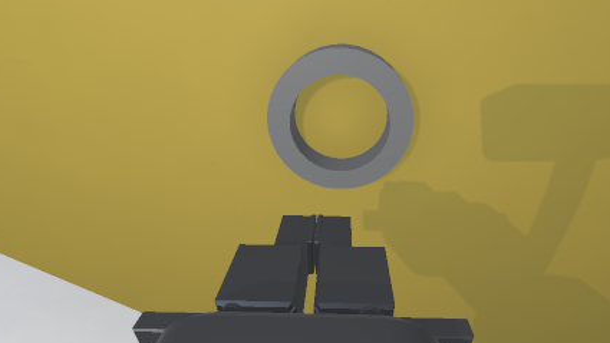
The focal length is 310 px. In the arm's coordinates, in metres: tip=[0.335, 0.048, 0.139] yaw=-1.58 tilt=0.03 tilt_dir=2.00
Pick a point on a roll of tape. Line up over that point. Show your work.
Roll of tape: pixel (340, 167)
Going straight down, the gripper lands at: (335, 118)
Gap right in the picture ≈ 0.006 m
Gap up in the picture ≈ -0.036 m
Picture right, in the arm's axes = (cos(yaw), sin(yaw)) = (cos(-1.58), sin(-1.58)) = (-0.009, -1.000)
Picture up, in the arm's axes = (-sin(yaw), cos(yaw)) = (1.000, -0.009)
Move = gap right · picture right + gap up · picture up = 0.006 · (-0.009, -1.000) + (-0.036) · (1.000, -0.009) = (-0.036, -0.006) m
New position = tip + move = (0.335, 0.048) + (-0.036, -0.006) = (0.299, 0.042) m
Distance to move = √((-0.036)² + (-0.006)²) = 0.036 m
Already lined up (within 0.02 m)? 0.036 ≥ 0.02, so no
